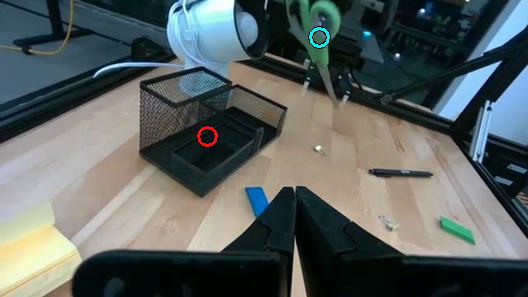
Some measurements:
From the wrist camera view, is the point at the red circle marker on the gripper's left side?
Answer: yes
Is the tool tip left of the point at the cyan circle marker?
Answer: yes
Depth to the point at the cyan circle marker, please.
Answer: ~323mm
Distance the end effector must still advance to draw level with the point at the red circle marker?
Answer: ~252mm
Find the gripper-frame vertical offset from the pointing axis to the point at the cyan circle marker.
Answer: up 75mm
